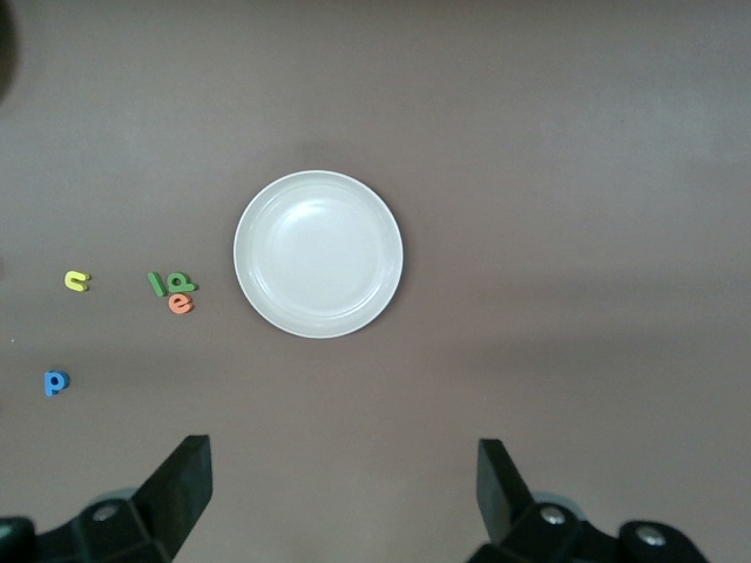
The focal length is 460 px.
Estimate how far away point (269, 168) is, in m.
0.539
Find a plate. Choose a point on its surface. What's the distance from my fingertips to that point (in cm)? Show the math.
Where the fingertips would meet: pixel (348, 448), depth: about 16.4 cm
Plate: pixel (319, 252), depth: about 55.3 cm
Forward = object depth - fingertip depth = 55.3 - 16.4 = 38.9 cm
Right of the fingertips: about -6.1 cm
Down from the fingertips: about -9.7 cm
Straight-line distance = sqrt(forward^2 + right^2 + down^2) = sqrt(38.9^2 + (-6.1)^2 + (-9.7)^2) = 40.6 cm
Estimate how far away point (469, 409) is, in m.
0.597
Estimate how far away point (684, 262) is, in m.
0.557
